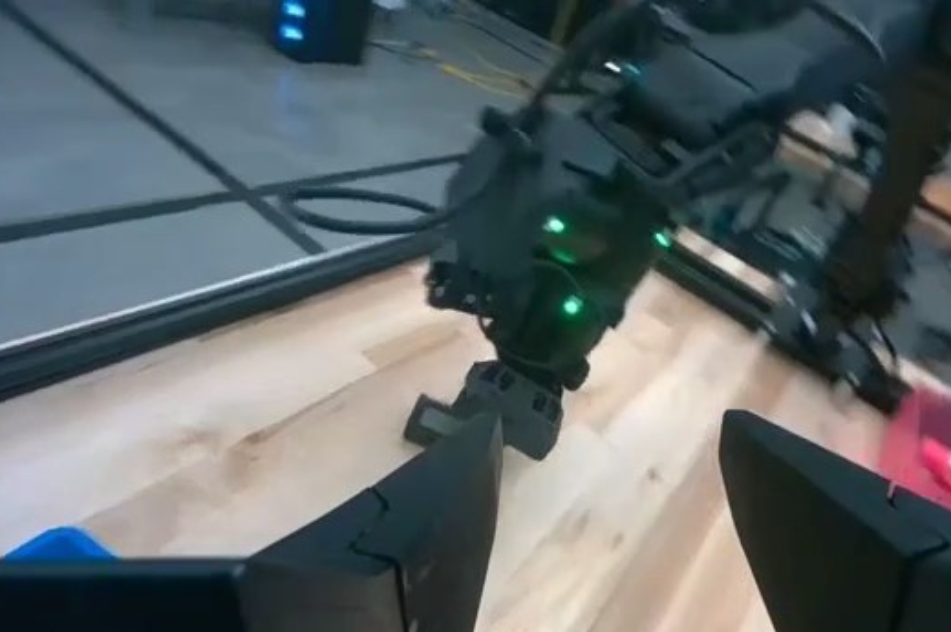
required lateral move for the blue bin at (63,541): left
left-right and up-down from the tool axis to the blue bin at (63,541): 8 inches to the left; 4 inches down
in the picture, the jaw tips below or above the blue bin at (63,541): above
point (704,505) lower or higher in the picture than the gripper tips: lower
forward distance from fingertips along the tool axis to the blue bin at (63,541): 4 inches
